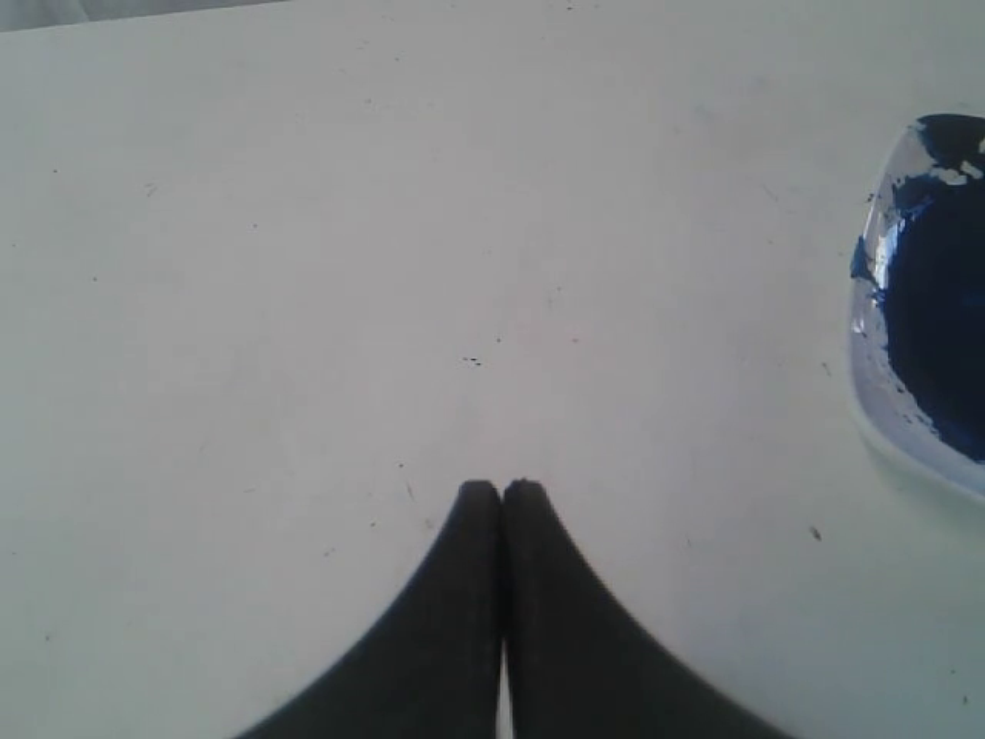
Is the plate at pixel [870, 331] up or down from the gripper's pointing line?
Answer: Down
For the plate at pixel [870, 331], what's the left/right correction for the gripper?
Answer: Right by 5.9 in
